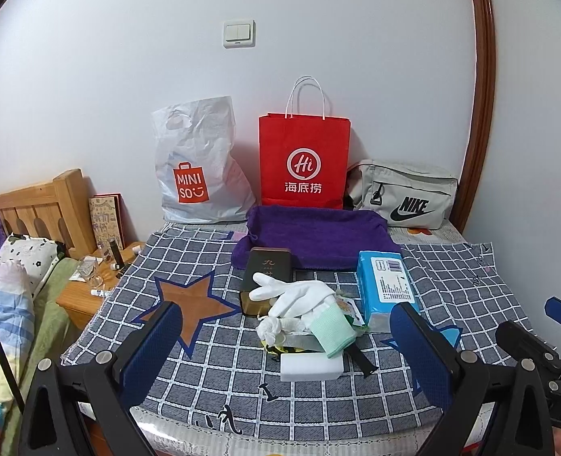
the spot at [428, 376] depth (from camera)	0.066 m.
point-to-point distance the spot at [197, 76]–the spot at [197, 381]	0.743 m.
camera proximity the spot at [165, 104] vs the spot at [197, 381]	The spot at [197, 381].
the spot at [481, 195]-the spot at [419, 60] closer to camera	The spot at [419, 60].
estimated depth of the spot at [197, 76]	0.603 m.
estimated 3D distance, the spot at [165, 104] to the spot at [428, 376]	0.832 m.
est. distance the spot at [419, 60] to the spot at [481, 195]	0.504 m.
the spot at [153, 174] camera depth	0.758 m.
